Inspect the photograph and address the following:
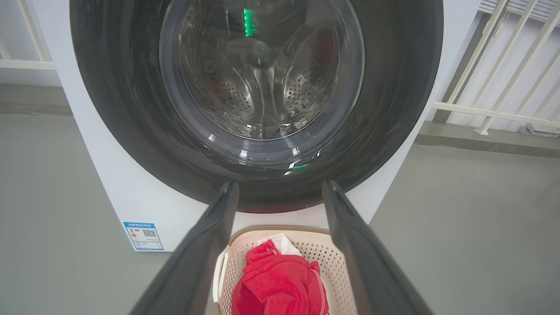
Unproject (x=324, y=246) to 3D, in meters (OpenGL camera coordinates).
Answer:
(0.112, -0.202, -0.534)

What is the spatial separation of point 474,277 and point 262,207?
814mm

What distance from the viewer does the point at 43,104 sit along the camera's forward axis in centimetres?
86.6

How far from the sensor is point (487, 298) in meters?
0.64

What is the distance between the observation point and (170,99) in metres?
0.34

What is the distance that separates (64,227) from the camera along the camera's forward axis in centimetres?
54.0

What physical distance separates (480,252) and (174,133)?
3.725 ft

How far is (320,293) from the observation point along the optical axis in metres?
0.42

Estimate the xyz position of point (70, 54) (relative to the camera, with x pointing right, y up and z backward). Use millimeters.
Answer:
(-288, 155, -274)

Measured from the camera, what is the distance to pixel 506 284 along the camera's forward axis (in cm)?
69.6

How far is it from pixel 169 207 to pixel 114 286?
233 millimetres

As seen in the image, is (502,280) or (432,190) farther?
(432,190)

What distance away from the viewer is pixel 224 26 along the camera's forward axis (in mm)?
312

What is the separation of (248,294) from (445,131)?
1.63 metres

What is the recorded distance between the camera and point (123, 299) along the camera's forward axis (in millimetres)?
452

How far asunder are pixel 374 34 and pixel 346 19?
46mm

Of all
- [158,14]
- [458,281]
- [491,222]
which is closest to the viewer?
[158,14]

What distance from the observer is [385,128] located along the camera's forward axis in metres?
0.36

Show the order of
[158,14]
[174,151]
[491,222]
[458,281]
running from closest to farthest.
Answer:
[158,14] < [174,151] < [458,281] < [491,222]

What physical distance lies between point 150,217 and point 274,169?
29.5cm

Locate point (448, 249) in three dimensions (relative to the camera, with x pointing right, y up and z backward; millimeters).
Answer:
(633, -311, -775)

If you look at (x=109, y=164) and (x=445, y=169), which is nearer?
(x=109, y=164)

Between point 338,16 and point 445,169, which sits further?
point 445,169
